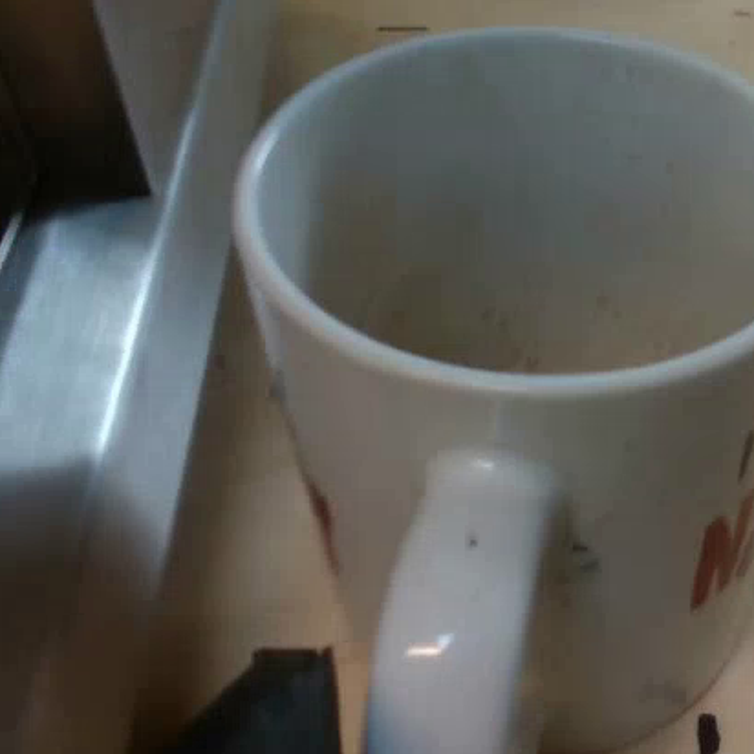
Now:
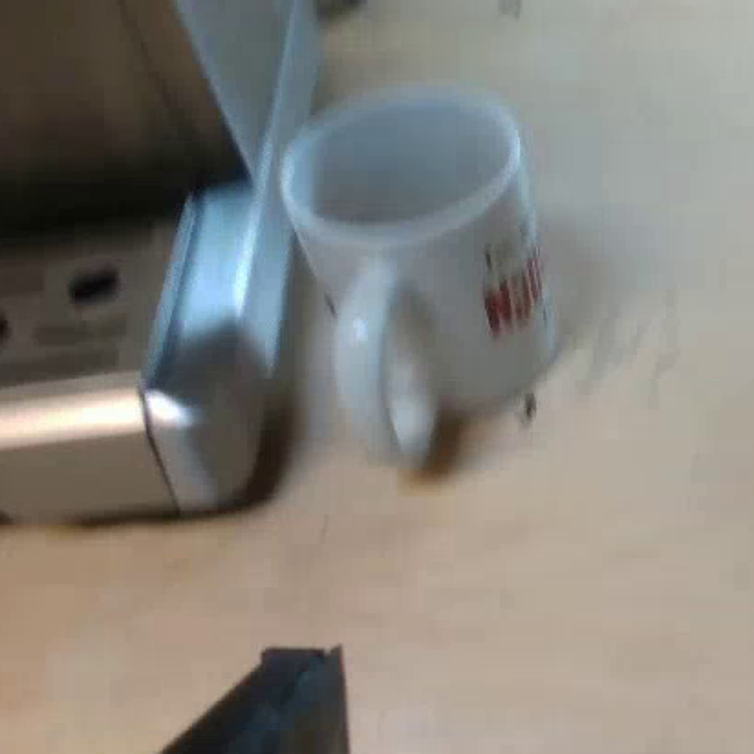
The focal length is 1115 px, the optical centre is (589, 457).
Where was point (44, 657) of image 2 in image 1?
out of view
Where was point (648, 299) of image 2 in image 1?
out of view
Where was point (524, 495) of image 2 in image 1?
out of view
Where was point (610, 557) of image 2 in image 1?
out of view
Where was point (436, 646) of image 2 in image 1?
out of view
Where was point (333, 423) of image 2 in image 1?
hidden
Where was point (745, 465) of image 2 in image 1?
out of view
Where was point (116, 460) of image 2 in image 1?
out of view
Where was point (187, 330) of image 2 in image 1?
out of view
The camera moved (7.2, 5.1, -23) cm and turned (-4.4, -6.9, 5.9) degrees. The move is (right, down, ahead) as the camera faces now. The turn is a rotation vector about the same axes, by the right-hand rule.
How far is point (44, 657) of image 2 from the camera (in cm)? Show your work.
Same point in image 1: out of view, so can't triangulate
Estimated depth ~ 37.9 cm
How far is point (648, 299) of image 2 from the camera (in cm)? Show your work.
Same point in image 1: out of view, so can't triangulate
Estimated depth ~ 46.3 cm
